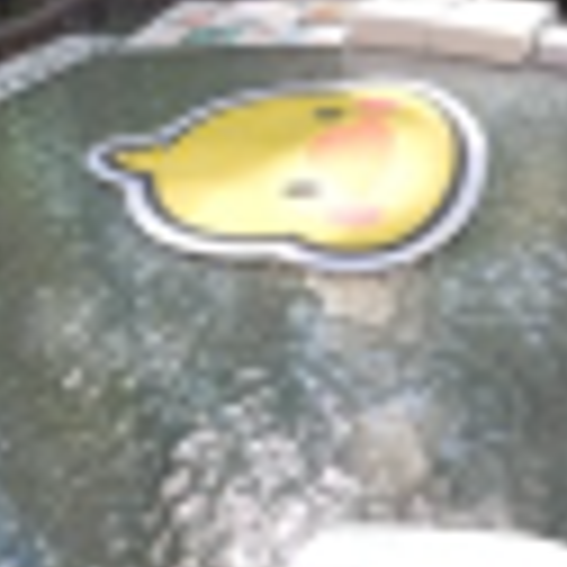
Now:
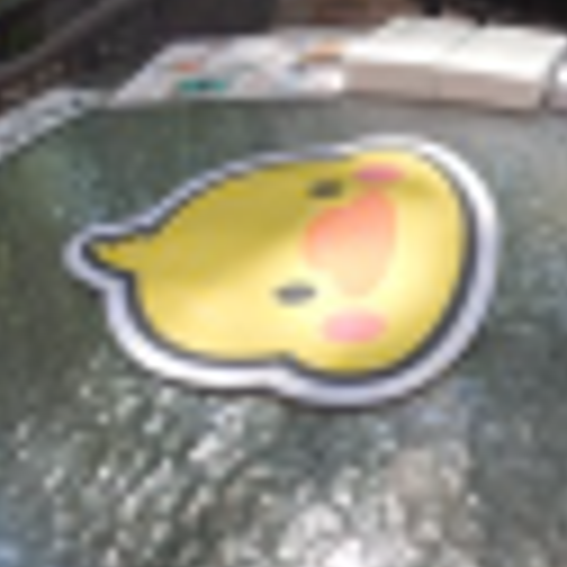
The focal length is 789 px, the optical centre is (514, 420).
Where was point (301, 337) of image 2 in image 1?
[307, 222]
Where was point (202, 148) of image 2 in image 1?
[212, 83]
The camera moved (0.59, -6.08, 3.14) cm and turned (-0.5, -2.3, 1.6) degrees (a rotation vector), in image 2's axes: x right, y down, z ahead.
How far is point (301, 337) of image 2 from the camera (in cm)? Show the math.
Match in image 1: (307, 222)
Lens distortion: too large to triangulate
Estimated depth ≈ 34.5 cm
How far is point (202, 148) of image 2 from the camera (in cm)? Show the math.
Match in image 1: (212, 83)
Lens distortion: too large to triangulate
Estimated depth ≈ 48.6 cm
